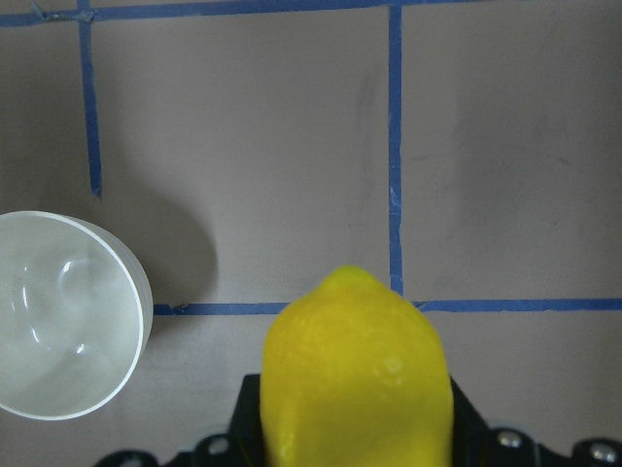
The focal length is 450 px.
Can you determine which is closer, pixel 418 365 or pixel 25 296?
pixel 418 365

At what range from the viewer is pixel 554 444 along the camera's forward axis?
380mm

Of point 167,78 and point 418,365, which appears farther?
point 167,78

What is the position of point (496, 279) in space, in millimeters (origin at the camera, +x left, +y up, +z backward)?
(-148, -37, -364)

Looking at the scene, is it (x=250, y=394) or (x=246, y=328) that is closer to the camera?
(x=250, y=394)

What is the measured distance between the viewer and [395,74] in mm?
348

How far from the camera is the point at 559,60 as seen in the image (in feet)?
1.113

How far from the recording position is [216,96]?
0.358 metres

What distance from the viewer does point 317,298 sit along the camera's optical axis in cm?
14.1

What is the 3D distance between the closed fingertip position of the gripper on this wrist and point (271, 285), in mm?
221

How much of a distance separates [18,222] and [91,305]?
0.318 feet

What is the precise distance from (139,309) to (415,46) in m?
0.278

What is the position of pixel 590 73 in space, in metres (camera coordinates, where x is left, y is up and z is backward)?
(-0.209, 0.121, -0.339)

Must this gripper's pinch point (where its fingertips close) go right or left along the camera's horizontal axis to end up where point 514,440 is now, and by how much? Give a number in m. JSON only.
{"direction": "right", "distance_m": 0.037}

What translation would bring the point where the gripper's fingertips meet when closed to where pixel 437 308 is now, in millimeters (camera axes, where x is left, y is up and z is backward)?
(-90, -4, -210)

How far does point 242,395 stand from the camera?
0.138 meters

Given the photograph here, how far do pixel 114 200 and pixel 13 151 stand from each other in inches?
3.71

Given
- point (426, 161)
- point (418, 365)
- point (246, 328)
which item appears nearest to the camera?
point (418, 365)

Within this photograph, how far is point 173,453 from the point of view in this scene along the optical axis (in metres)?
0.402

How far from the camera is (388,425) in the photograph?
11.7 cm

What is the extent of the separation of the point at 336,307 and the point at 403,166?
245 millimetres

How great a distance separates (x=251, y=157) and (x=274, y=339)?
24.6 cm

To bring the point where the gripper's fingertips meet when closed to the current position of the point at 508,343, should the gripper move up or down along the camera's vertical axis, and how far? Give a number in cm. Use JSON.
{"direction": "down", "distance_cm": 3.3}

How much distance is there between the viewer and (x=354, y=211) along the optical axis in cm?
36.4

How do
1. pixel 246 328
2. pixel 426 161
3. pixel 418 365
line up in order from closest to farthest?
1. pixel 418 365
2. pixel 426 161
3. pixel 246 328

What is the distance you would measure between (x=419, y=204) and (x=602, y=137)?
0.481ft

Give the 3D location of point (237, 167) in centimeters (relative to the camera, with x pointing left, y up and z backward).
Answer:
(6.1, 5.3, -36.4)
